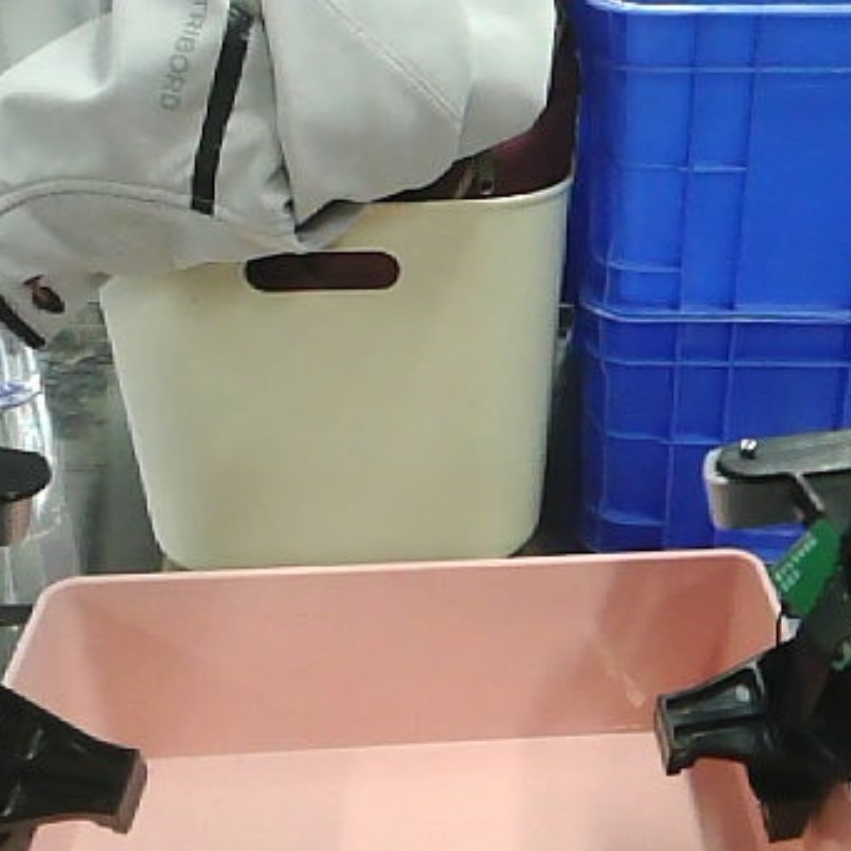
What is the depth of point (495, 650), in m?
0.572
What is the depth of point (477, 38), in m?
0.529
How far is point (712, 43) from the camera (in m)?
0.587
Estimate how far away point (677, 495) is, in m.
0.702
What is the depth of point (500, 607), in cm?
56.4
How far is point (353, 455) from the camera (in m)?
0.665
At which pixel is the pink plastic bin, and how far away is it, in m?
(350, 764), 0.583 m
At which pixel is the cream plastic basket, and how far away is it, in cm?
(375, 390), 64.9 cm
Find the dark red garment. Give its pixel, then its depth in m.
(540, 163), 0.638 m
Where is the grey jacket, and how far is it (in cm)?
(290, 3), 48.2 cm
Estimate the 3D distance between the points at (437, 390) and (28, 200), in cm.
22.8
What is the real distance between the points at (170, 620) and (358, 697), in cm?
9.4
